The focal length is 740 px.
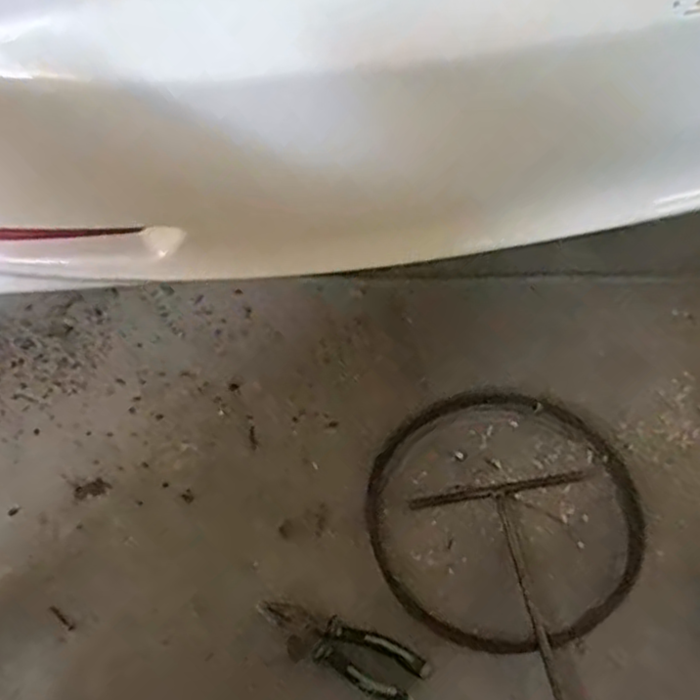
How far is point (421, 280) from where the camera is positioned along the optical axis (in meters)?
0.908

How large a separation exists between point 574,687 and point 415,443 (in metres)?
0.294

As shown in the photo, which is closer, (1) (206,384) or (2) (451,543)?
(2) (451,543)

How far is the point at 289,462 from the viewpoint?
0.797 meters

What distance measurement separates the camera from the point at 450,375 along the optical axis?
85.9 centimetres

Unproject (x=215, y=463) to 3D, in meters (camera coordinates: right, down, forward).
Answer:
(-0.147, 0.125, 0.802)

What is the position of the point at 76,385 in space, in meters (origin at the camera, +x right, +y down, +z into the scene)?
(-0.323, 0.043, 0.874)

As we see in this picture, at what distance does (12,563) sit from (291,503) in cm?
29.6

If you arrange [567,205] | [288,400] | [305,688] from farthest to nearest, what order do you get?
[288,400], [305,688], [567,205]

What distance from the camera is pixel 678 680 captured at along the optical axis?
2.233 feet

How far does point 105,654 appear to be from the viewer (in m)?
0.694

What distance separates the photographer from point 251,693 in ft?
2.200

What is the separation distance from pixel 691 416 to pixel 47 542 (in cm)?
73.6

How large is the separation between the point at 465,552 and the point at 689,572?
231 millimetres

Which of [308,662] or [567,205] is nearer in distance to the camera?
[567,205]

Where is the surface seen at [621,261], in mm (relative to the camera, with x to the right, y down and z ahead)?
(347, -112, 949)

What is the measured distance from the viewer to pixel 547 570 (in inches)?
29.55

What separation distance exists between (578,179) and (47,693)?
0.647m

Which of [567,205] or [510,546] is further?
[510,546]

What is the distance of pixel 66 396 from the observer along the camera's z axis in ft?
2.845

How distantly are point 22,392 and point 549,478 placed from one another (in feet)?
2.023

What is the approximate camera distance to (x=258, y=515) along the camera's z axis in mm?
754

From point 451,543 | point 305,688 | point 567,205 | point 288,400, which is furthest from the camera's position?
point 288,400
